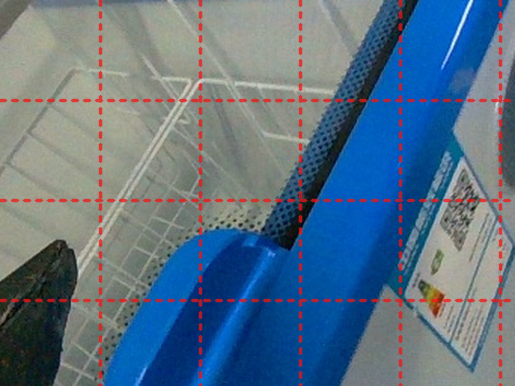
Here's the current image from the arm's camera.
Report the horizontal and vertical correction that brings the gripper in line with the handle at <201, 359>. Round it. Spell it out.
three centimetres left; eight centimetres down

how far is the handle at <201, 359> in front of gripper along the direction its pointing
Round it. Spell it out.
five centimetres

